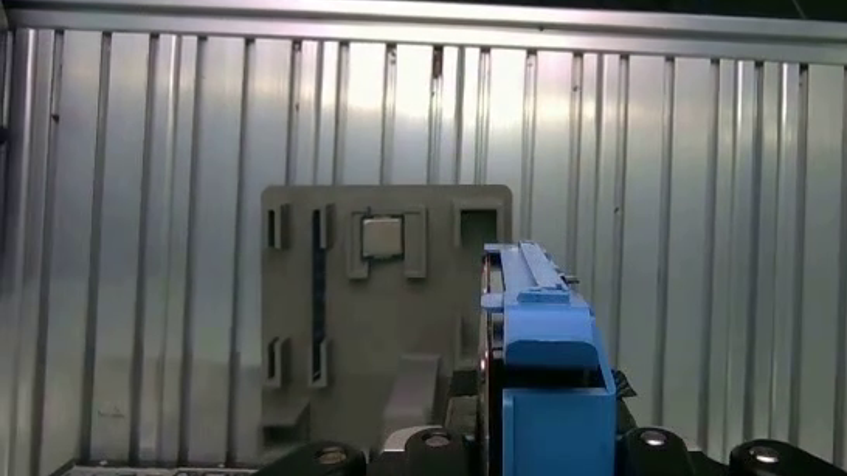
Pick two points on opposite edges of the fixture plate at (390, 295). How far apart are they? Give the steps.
Actual span ≈ 21.2 cm
Edges: (376, 443), (384, 187)
Apparent span = √((384 - 376)² + (443 - 187)²) = 256 px
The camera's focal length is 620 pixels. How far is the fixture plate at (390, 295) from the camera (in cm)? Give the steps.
Distance = focal length × actual span / apparent span = 620 × 21.2 / 256 = 51.3 cm
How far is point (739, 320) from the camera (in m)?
0.526
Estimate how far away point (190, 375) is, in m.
0.509
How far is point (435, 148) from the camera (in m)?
0.523
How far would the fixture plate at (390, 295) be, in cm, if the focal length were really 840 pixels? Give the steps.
Distance = focal length × actual span / apparent span = 840 × 21.2 / 256 = 69.6 cm
